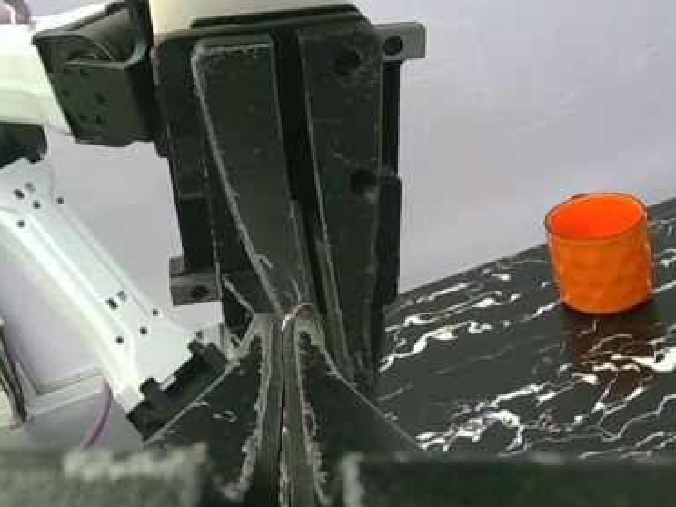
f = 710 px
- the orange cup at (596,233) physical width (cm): 8.2
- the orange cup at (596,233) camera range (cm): 67.5
